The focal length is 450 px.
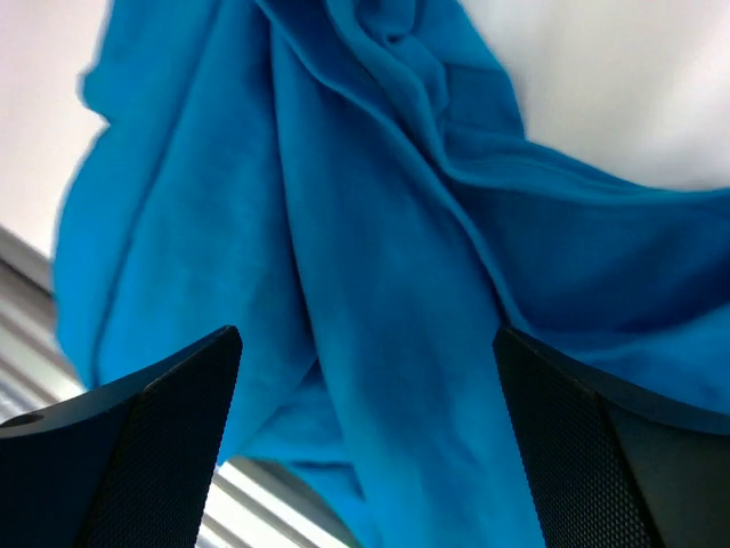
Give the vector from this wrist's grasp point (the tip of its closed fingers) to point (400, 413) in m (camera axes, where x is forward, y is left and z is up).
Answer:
(0.014, -0.013, -0.030)

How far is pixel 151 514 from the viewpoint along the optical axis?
0.297 ft

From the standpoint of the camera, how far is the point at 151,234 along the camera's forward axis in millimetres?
150

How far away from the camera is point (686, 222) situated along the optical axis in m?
0.149

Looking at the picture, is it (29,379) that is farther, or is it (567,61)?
(29,379)

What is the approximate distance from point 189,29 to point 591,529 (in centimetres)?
17.0

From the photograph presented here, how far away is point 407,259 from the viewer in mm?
159

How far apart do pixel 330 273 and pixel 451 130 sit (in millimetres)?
68

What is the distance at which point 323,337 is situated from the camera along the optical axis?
0.158m

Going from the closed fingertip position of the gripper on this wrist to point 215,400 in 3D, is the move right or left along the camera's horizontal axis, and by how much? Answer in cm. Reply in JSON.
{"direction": "left", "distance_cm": 4.2}

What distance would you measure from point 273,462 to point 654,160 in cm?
21.9

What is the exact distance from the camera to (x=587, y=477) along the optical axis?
0.286 feet

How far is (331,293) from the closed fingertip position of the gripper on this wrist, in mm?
19

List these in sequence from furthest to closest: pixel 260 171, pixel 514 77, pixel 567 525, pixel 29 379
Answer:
pixel 29 379 → pixel 514 77 → pixel 260 171 → pixel 567 525

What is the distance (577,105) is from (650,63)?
1.00 inches

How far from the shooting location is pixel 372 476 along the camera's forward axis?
0.170 metres

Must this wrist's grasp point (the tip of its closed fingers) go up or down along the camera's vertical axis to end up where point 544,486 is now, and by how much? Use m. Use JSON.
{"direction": "down", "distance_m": 0.032}

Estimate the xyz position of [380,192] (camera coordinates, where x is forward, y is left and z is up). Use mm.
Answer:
(155, -4, 30)

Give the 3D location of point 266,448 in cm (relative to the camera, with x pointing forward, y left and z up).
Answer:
(18.1, 4.2, -6.9)

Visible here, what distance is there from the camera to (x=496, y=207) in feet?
0.535

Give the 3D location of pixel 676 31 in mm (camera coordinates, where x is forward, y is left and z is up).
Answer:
(148, -103, 83)

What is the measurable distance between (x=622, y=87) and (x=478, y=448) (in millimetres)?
139

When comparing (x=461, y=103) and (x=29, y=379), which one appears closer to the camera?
(x=461, y=103)

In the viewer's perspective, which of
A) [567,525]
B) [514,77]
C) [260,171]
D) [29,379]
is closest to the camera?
[567,525]

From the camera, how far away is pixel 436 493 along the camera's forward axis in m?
0.168

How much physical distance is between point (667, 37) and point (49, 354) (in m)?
0.346
